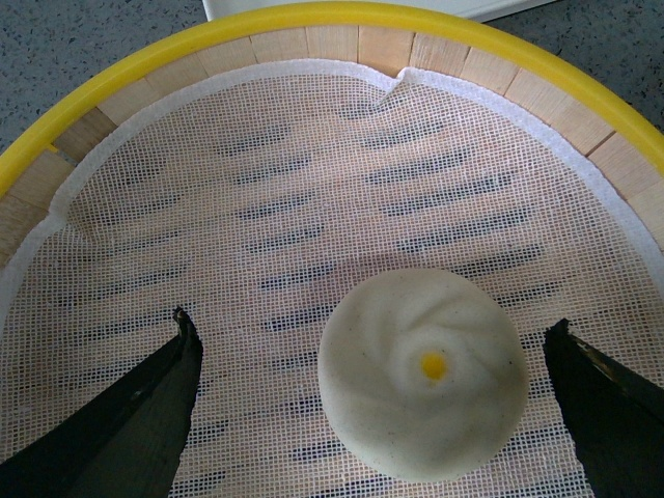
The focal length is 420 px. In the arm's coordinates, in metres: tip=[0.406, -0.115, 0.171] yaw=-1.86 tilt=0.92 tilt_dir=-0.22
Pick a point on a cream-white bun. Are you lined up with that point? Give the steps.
Cream-white bun: at (424, 375)
Spot straight below the gripper: (368, 342)
Offset right in the image ~ 0.013 m
Offset up in the image ~ -0.008 m
Image right, in the arm's axes = (cos(yaw), sin(yaw)) = (cos(-1.86), sin(-1.86)) = (-0.285, -0.958)
Image up, in the arm's axes = (-sin(yaw), cos(yaw)) = (0.958, -0.285)
Move = offset right * image right + offset up * image up = 0.013 * (-0.285, -0.958) + (-0.008) * (0.958, -0.285) = (-0.011, -0.010) m
Goal = tip + move = (0.406, -0.115) + (-0.011, -0.010) = (0.395, -0.125) m
Distance to move = sqrt((-0.011)**2 + (-0.010)**2) = 0.015 m
Lined up (within 0.02 m)? 0.015 < 0.02, so yes
